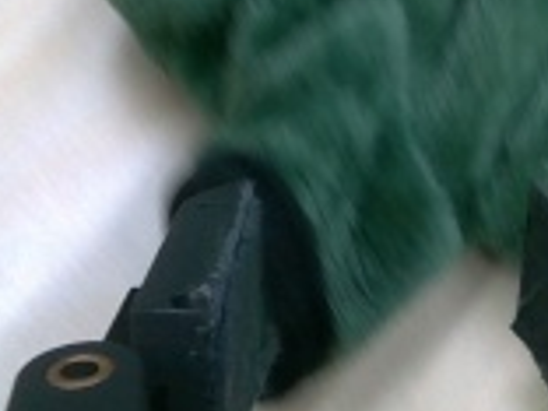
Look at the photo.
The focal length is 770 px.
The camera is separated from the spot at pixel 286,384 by 15.6 cm.
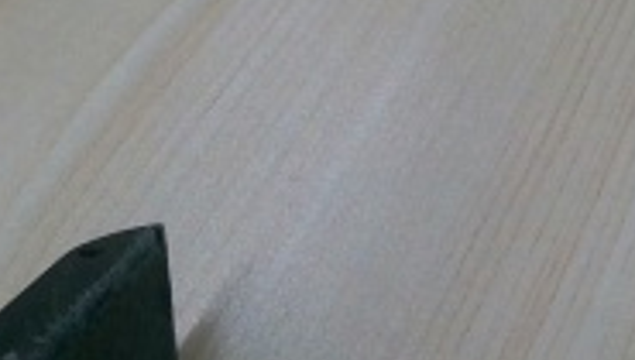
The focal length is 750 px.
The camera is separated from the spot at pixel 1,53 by 13.8 cm.
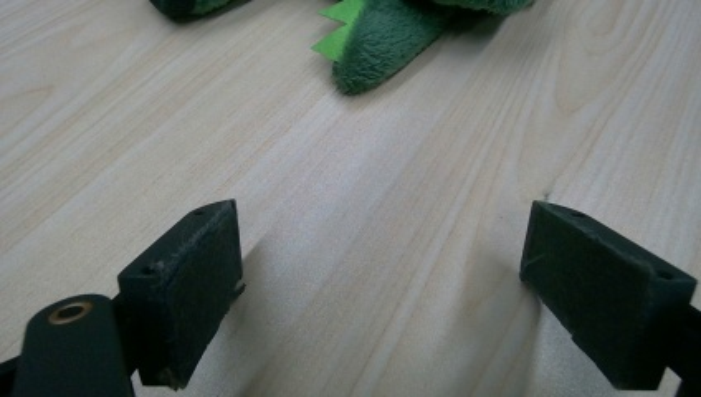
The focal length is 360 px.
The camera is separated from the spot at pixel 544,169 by 12.0 cm.
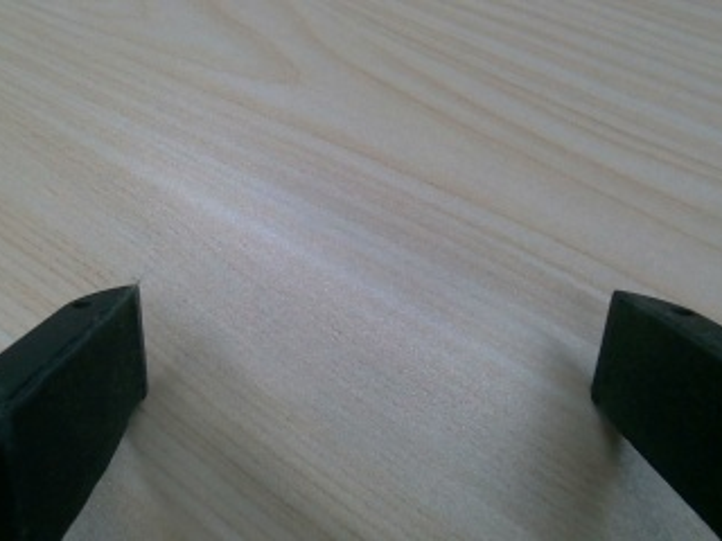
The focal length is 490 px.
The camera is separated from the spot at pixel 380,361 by 10.2 cm.
